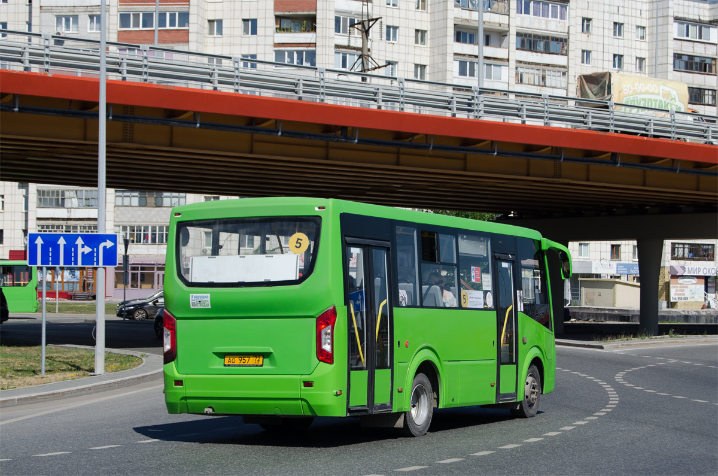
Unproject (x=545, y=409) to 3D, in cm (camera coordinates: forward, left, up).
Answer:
(1457, -298, -275)

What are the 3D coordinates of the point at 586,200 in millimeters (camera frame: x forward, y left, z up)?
(39406, -9822, 1605)

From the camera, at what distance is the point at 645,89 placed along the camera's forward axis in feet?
126

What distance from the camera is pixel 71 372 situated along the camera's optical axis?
19.7 m

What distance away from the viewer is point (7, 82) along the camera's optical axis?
22281mm

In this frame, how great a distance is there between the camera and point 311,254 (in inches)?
387

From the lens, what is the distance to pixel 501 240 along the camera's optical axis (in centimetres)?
1327

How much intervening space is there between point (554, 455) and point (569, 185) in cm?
2493

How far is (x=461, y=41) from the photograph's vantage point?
77875 millimetres

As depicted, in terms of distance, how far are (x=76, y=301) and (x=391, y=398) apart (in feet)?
217

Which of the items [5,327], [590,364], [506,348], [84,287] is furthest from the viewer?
[84,287]

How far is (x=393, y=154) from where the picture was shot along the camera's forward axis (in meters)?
29.2

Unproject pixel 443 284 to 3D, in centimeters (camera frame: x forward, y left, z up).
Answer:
(1179, -109, -60)

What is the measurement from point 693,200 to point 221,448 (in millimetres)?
33402

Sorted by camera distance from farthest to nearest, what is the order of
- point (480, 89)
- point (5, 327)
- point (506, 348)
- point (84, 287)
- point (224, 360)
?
point (84, 287)
point (5, 327)
point (480, 89)
point (506, 348)
point (224, 360)

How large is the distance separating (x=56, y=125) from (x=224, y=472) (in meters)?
17.7

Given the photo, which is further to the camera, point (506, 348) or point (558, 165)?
point (558, 165)

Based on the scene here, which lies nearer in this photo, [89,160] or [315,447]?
[315,447]

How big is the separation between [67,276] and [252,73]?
53804 millimetres

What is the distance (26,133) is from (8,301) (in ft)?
89.5

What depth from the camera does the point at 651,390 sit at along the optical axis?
18.0 meters

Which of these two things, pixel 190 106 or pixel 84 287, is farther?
pixel 84 287

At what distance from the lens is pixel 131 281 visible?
250 feet
